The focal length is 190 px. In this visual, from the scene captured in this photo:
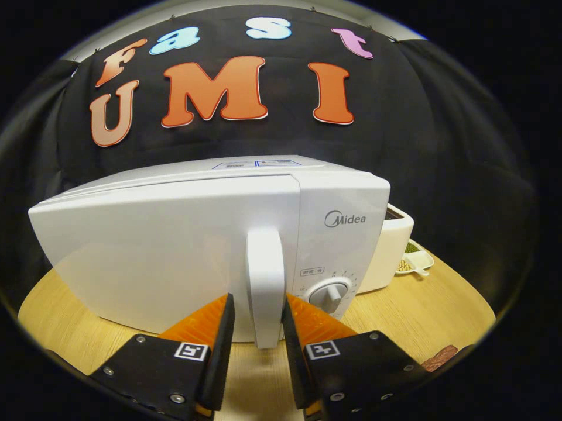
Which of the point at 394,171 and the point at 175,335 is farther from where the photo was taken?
the point at 394,171

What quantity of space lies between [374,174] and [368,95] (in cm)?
34.8

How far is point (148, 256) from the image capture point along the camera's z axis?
111 mm

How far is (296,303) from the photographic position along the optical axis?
0.115m

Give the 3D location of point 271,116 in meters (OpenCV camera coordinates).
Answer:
(-0.018, -0.327, 0.518)

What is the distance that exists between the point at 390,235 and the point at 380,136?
0.531m

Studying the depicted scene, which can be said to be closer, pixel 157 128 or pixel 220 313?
pixel 220 313

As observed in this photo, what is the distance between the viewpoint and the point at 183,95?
0.442m

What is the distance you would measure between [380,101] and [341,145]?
29.6 cm

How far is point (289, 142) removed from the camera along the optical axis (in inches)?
21.97

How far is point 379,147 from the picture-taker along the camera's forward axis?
59.7 cm

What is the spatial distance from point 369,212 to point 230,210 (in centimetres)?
9.2

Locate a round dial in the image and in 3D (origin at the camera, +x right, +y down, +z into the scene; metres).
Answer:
(328,295), at (0.041, 0.077, 0.137)

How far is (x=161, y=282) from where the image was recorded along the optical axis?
0.121 m

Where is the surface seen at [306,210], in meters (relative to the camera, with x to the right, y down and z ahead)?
(0.015, 0.000, 0.114)

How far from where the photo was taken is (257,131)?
531 mm

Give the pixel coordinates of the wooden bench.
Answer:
(401, 327)

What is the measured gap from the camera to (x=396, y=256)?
0.851 feet

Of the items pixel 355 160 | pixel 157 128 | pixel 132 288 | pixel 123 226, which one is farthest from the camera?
pixel 355 160
